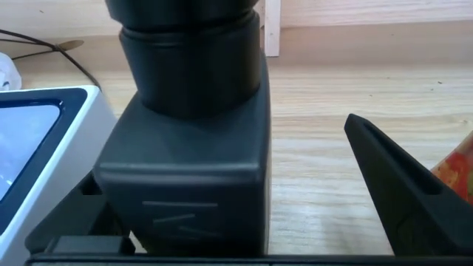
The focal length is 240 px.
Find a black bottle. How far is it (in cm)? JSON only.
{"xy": [182, 169], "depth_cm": 4.4}
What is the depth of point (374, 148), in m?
0.096
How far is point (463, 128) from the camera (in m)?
0.182
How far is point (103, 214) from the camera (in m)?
0.072
